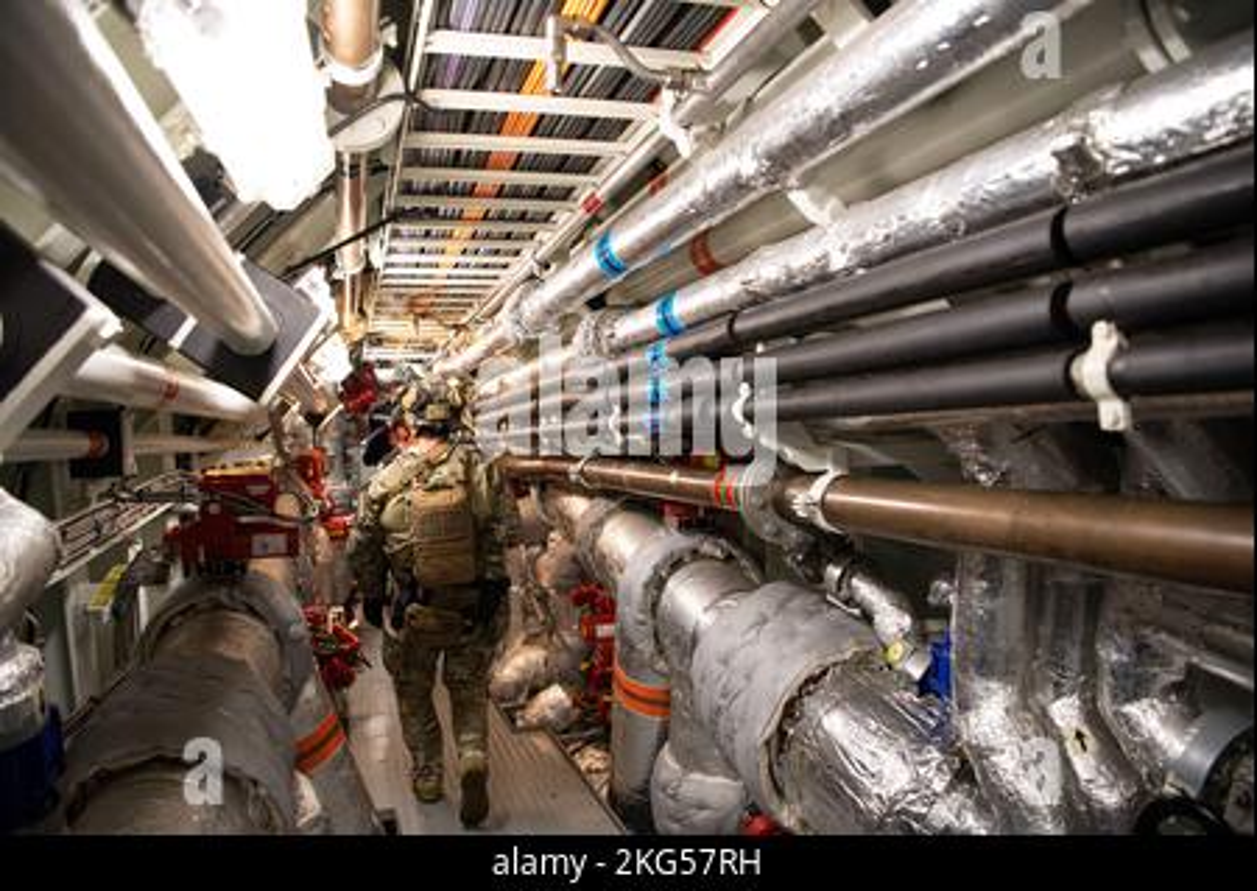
The combat boot at (473, 789) is how far from the person in tactical gear at (439, 587) (metres)? Answer in a sentence. -> Between the person in tactical gear at (439, 587) and the combat boot at (473, 789), the distance is 0.79 metres.
Which object has the greater depth, the person in tactical gear at (439, 587) or pixel (1006, 188)? Answer in a sentence. -> Of the person in tactical gear at (439, 587) and pixel (1006, 188), the more remote from the camera is the person in tactical gear at (439, 587).
Of the pouch on vest at (442, 537) and pixel (995, 705), which sits deeper in the scene? Answer in a sentence. -> In terms of distance to the camera, between the pouch on vest at (442, 537) and pixel (995, 705) the larger belongs to the pouch on vest at (442, 537).
